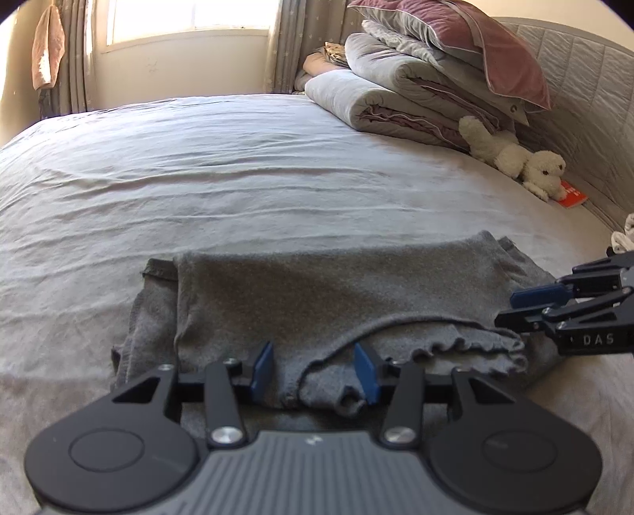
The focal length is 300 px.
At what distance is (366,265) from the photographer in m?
0.214

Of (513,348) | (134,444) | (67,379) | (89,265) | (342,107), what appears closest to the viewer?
(134,444)

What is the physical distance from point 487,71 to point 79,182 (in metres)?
0.829

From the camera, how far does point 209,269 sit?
0.179 meters

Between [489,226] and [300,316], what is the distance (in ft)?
1.081

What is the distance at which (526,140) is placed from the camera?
28.71 inches

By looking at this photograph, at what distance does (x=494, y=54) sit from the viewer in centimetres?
43.4

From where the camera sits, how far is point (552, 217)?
0.453m

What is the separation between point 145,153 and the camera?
439 mm

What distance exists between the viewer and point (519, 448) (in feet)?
0.154

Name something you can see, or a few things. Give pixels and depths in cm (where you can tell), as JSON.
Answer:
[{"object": "window", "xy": [190, 16]}, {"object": "white plush toy", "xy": [515, 157], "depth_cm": 55.9}, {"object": "pink pillow", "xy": [475, 44]}, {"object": "bed", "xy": [237, 166], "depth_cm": 40.1}, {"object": "red book", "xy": [570, 196]}, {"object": "padded headboard", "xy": [586, 99]}]

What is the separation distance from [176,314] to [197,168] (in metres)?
0.290

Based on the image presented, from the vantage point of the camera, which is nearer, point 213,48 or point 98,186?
point 98,186

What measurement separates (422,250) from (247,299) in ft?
0.493

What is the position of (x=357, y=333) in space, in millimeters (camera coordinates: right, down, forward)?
(27, 33, 174)

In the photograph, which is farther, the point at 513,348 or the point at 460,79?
the point at 460,79

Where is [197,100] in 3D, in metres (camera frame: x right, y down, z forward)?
(-0.486, -0.751, 1.011)

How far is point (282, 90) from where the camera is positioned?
192.6cm
